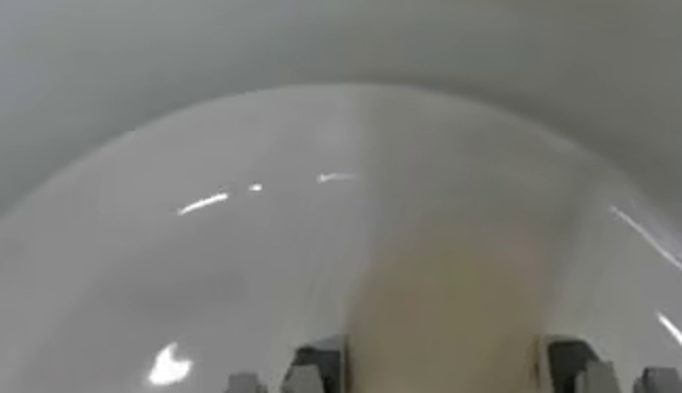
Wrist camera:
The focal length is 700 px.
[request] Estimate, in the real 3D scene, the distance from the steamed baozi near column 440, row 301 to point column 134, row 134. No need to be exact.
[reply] I'd say 5 in.
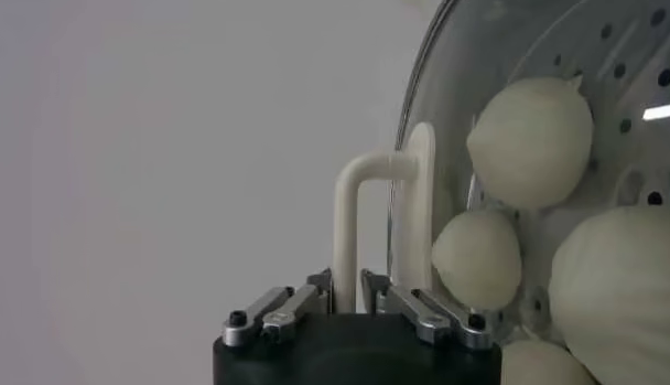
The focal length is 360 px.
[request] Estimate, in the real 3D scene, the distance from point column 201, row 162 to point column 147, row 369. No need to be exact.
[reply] I'd say 12 in.
